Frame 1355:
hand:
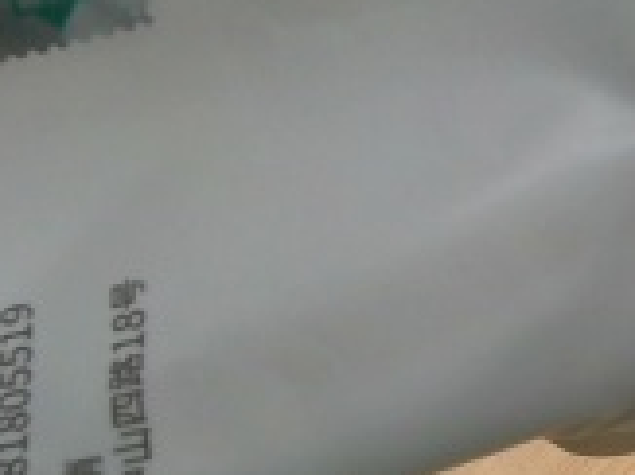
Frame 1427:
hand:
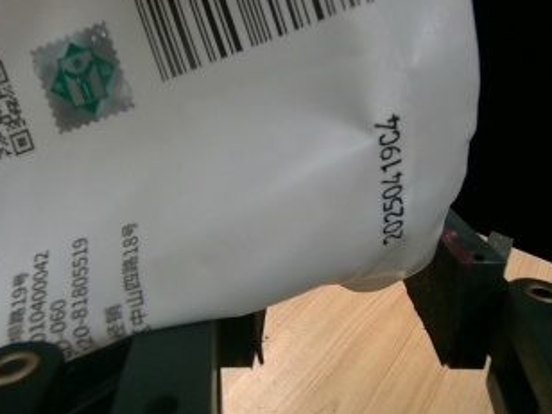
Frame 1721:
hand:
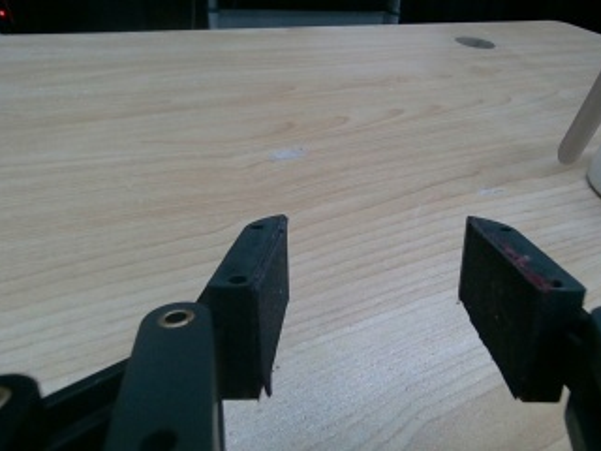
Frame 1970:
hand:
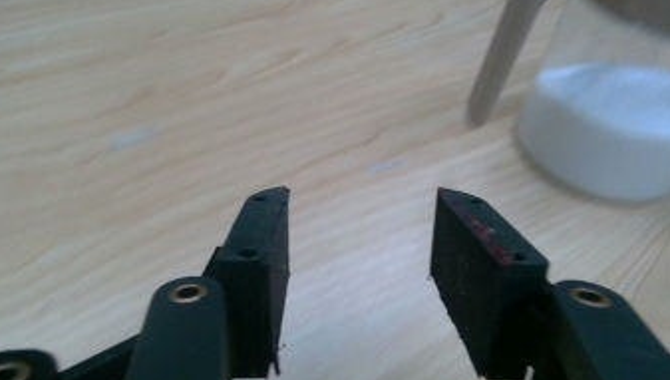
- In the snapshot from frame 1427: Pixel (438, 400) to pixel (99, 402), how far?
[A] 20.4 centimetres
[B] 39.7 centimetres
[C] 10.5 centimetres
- [A]
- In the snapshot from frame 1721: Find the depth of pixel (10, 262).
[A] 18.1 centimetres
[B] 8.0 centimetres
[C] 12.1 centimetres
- [A]
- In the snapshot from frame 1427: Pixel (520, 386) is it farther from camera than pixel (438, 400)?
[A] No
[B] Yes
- [A]
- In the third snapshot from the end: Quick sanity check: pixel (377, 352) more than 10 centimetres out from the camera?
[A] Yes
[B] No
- [A]
